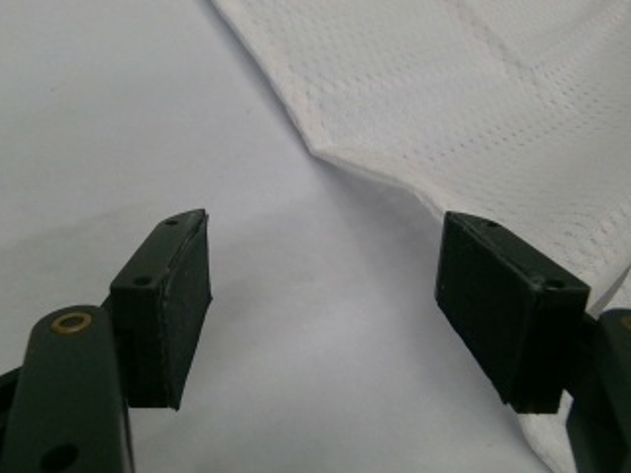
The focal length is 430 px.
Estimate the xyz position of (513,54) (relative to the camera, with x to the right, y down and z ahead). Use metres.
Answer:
(0.107, -0.099, 0.238)

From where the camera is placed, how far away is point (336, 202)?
0.531 feet

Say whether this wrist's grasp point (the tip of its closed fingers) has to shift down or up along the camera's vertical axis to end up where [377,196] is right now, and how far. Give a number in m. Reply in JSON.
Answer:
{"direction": "up", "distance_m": 0.022}

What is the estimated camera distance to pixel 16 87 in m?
0.135

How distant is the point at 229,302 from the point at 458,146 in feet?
0.411

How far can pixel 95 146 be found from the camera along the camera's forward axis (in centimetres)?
13.7

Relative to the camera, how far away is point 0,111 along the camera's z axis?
130mm

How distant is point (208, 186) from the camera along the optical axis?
5.73 inches

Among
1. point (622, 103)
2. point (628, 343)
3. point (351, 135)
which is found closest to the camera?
point (628, 343)

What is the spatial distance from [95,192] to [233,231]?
0.046m

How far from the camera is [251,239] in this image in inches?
5.66

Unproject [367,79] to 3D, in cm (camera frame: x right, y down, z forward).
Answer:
(2.2, -6.8, 18.7)

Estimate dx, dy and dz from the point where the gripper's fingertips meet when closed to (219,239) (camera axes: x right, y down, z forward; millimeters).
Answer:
(-33, -5, 27)

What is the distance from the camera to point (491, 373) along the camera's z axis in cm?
8.7

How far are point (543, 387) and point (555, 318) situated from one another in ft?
0.046

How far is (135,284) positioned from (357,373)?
3.50 inches

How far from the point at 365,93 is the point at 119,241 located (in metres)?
0.118

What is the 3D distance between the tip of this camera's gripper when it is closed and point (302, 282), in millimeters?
33

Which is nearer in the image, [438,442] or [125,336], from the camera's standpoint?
[125,336]

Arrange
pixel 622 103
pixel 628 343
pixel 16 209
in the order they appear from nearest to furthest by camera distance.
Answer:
pixel 628 343 < pixel 16 209 < pixel 622 103

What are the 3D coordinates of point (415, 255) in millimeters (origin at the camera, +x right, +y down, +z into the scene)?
(37, 7, 164)

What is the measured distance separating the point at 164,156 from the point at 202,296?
67mm

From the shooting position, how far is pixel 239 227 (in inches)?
5.66

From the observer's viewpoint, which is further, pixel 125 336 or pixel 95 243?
pixel 95 243

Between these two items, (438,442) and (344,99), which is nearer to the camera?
(438,442)

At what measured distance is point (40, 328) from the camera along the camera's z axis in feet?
0.211

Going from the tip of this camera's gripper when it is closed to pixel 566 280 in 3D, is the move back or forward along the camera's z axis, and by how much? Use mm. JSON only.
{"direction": "back", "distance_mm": 36}
